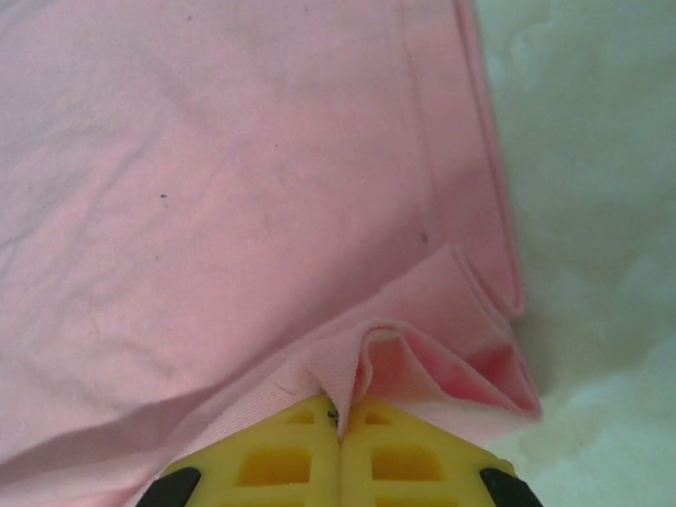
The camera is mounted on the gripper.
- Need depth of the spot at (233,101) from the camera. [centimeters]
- About 18.2 centimeters.
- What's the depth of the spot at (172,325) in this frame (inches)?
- Maybe 7.2 inches.
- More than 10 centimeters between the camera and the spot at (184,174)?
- yep
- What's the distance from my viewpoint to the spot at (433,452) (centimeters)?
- Its depth is about 6.9 centimeters.
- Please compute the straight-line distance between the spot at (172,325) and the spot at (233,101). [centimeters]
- The distance is about 9.5 centimeters.
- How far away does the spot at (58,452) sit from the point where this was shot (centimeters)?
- 19.5 centimeters, roughly.
